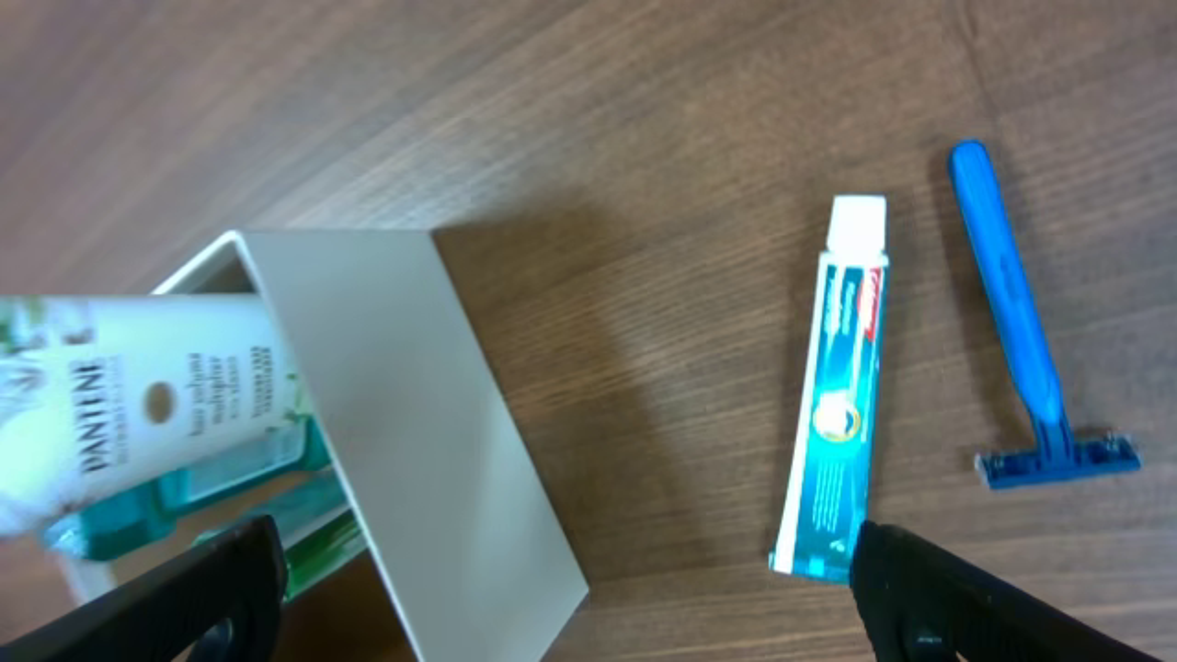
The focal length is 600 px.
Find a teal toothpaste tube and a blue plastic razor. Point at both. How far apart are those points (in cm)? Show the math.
Teal toothpaste tube: at (822, 517), depth ~ 21.7 cm
Blue plastic razor: at (1063, 458), depth ~ 18.5 cm
Gap in the image plane ~ 6.9 cm
Depth gap = 21.7 - 18.5 = 3.2 cm
Distance = sqrt(gap in the image plane**2 + depth gap**2) = sqrt(6.9**2 + 3.2**2) = 7.6 cm
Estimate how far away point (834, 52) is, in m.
0.206
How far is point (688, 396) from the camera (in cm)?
24.4
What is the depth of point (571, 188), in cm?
25.1
